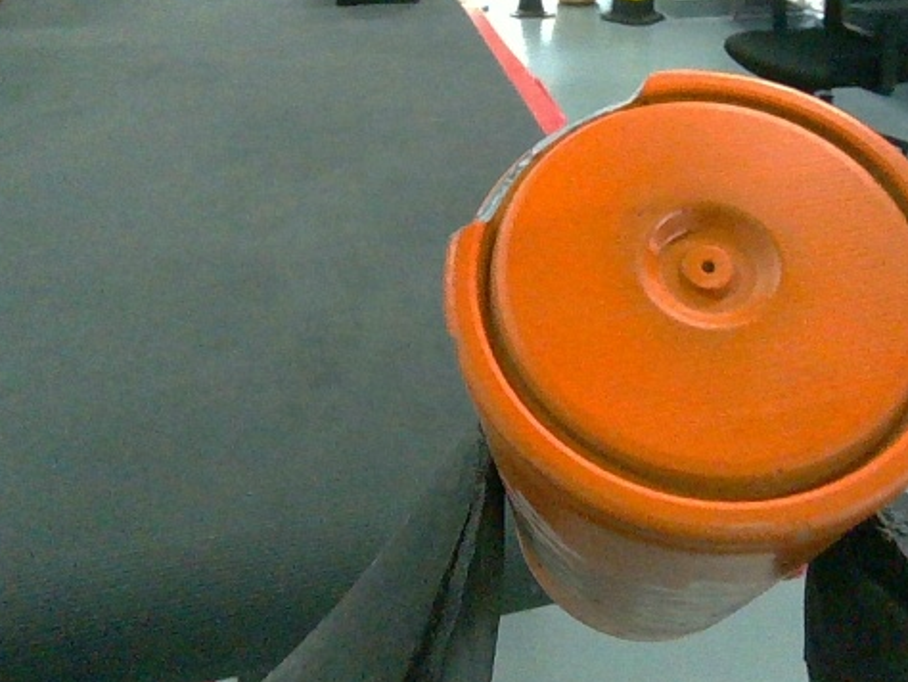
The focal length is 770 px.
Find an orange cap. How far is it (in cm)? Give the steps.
Pixel: (715, 301)
Endpoints: (544, 151), (903, 488)
Span in pixels = sqrt((903 - 544)^2 + (488 - 151)^2) = 492 px
Actual span: about 4.2 cm
Depth = focal length * actual span / span in pixels = 770 * 4.2 / 492 = 6.6 cm
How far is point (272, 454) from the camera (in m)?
0.397
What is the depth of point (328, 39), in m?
1.087
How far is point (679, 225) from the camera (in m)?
0.070
